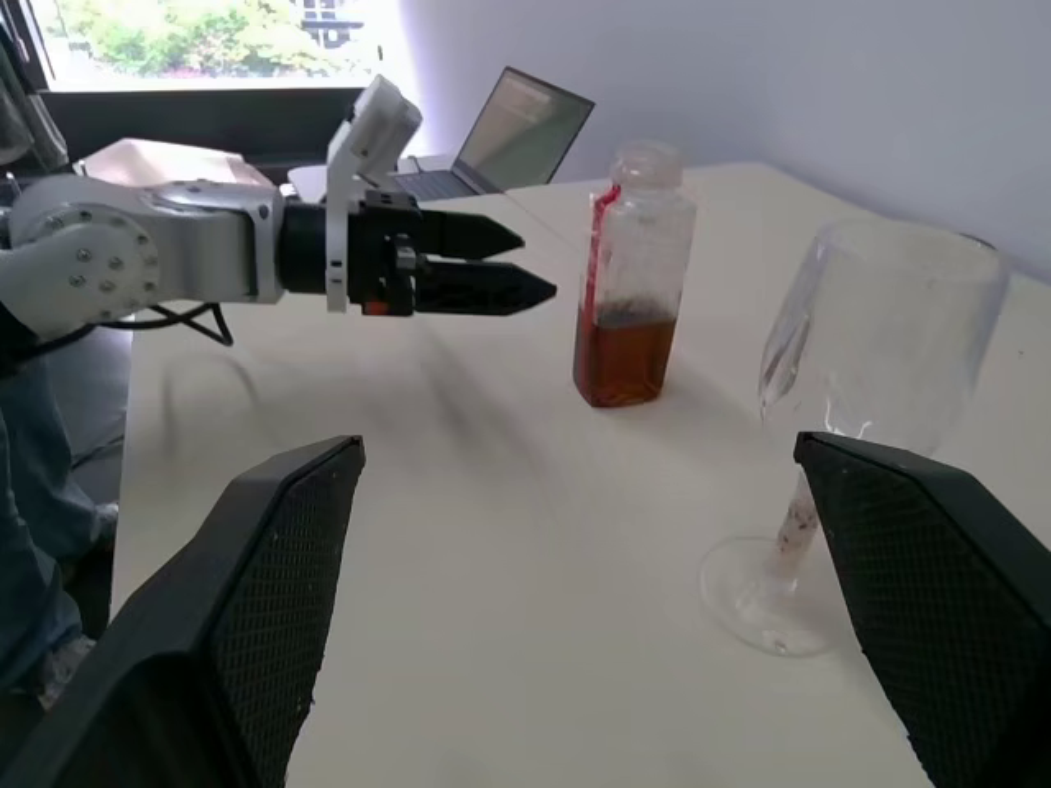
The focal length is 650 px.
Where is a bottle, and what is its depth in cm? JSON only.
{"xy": [644, 220], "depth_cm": 33.5}
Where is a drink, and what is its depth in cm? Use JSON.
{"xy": [621, 345], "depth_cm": 37.9}
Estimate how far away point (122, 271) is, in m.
0.290
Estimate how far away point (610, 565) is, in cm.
30.5
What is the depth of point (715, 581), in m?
0.299
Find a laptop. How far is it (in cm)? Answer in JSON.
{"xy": [531, 122], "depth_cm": 89.7}
